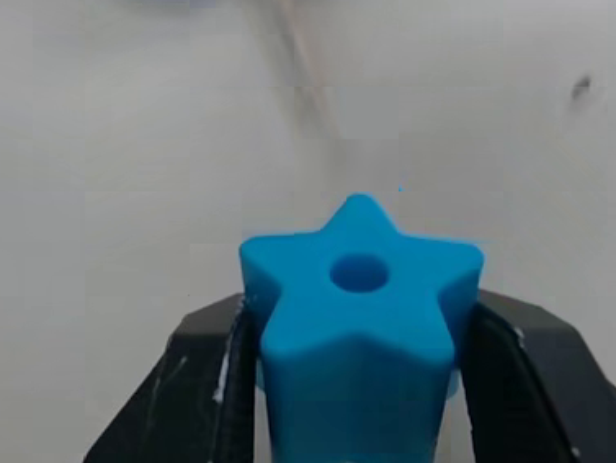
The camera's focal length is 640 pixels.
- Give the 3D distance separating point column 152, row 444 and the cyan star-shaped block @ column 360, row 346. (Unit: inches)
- 1.1 in
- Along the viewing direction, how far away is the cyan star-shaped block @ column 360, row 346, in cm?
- 7.8 cm
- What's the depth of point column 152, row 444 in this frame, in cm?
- 6.2 cm
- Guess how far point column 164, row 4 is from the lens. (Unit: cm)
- 16.0 cm
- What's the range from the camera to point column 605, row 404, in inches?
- 2.5 in
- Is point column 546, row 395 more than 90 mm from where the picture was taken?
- no
